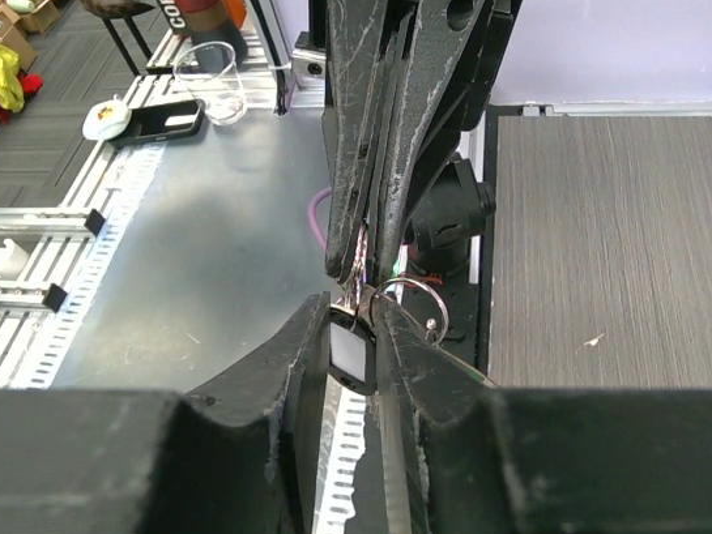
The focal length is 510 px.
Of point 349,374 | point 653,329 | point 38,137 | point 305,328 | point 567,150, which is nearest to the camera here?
point 305,328

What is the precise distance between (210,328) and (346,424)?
19.4 centimetres

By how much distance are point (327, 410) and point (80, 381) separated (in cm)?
28.7

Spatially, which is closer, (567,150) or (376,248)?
(376,248)

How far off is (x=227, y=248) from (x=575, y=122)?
18.58 inches

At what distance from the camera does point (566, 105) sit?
698 millimetres

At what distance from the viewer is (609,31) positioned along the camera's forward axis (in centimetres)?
62.5

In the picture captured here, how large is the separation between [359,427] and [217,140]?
0.47 metres

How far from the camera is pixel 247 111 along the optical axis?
769 mm

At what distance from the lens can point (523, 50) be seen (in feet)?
2.18

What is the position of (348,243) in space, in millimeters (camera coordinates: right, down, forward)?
(-2, -7, 149)

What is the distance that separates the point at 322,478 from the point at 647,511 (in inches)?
19.00

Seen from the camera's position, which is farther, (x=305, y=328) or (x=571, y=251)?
(x=571, y=251)

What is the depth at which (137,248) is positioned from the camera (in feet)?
2.17

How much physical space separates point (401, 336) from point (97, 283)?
62.9cm

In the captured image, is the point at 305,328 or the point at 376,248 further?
the point at 376,248

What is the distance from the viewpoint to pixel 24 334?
0.62 metres

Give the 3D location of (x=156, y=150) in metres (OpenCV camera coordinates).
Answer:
(-0.298, -0.174, 0.757)

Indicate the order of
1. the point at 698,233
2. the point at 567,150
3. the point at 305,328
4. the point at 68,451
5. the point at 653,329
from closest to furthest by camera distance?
1. the point at 68,451
2. the point at 305,328
3. the point at 653,329
4. the point at 698,233
5. the point at 567,150

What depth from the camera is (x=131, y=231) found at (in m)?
0.68

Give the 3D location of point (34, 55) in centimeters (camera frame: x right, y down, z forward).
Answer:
(-160.3, -105.5, 250.0)

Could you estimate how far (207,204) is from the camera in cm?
68.2

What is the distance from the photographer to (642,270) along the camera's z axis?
526 millimetres
